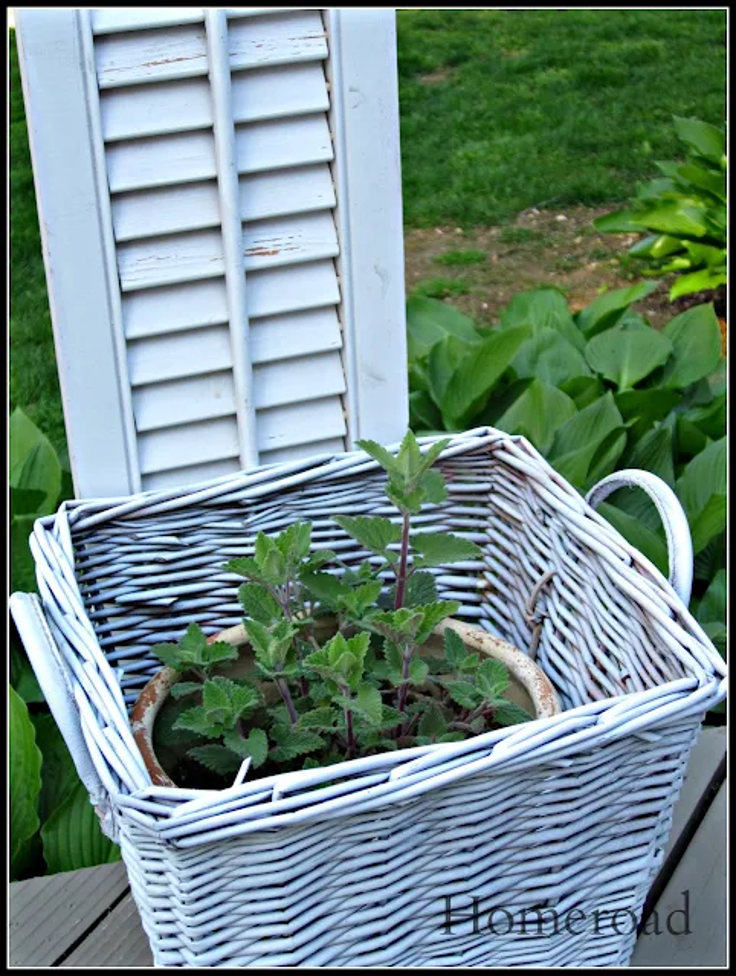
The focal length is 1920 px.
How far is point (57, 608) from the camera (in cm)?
123.2
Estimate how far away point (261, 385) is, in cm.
138.5
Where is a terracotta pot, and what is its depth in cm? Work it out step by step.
Location: (472, 636)
Edges: (133, 706), (533, 663)
Size in pixels = √((533 - 133)² + (706 - 663)²) = 402 px
Physical size ≈ 27.0 cm
Depth = focal length × physical size / size in pixels = 1920 × 27.0 / 402 = 129.0 cm
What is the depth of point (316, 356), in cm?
139.3
